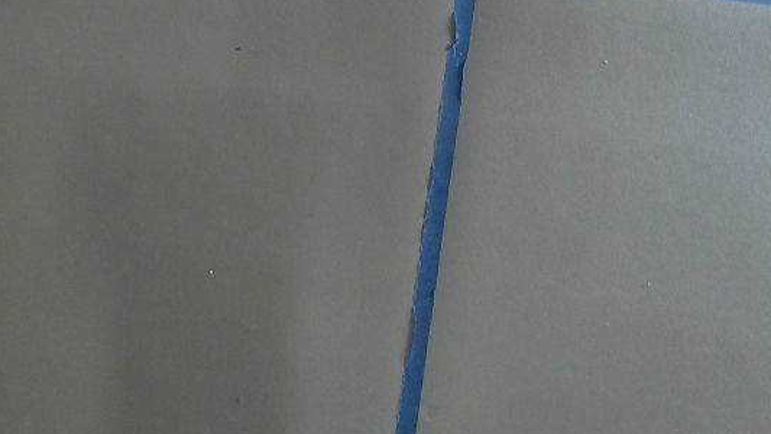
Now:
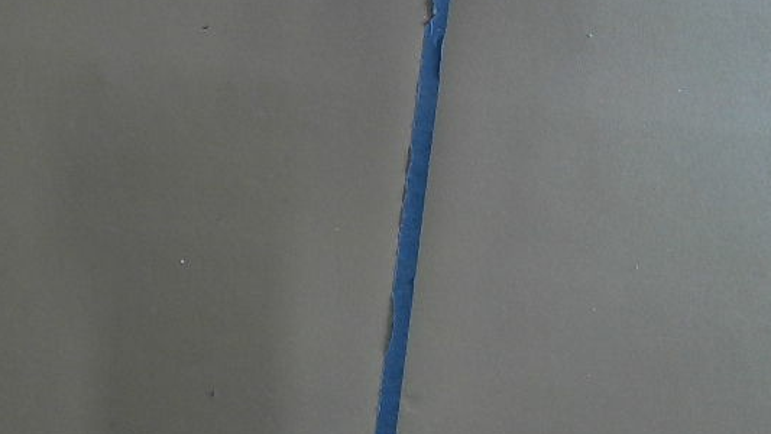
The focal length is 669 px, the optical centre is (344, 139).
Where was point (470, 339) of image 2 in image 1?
[488, 351]
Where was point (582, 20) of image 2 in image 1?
[597, 47]
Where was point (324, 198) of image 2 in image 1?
[349, 214]
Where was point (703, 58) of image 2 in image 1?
[713, 85]
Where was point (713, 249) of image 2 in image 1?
[722, 268]
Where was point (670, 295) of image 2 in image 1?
[680, 312]
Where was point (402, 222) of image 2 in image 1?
[424, 237]
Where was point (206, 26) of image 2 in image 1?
[238, 48]
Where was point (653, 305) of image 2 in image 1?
[663, 322]
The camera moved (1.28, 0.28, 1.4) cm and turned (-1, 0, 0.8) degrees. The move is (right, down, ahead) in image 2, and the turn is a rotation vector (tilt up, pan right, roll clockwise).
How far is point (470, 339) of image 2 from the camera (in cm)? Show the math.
Match in image 1: (488, 351)
Lens distortion: small
Without the rotation = (488, 351) rotated by (1, 0, -0.8) degrees = (490, 336)
Shift in x = 490 - 470 = 20 px
Pixels from centre = 490 - 344 = 146 px
Depth = (focal length * move right - pixels from centre * move ahead) / shift = (669 * 1.28 - 146 * 1.4) / 20 = (856.32 - 204.4) / 20 = 651.92 / 20 = 32.6 cm
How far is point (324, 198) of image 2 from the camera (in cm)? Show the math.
Match in image 1: (349, 214)
Lens distortion: small
Without the rotation = (349, 214) rotated by (1, 0, -0.8) degrees = (350, 202)
Shift in x = 350 - 324 = 26 px
Pixels from centre = 350 - 344 = 6 px
Depth = (focal length * move right - pixels from centre * move ahead) / shift = (669 * 1.28 - 6 * 1.4) / 26 = (856.32 - 8.4) / 26 = 847.92 / 26 = 32.6 cm
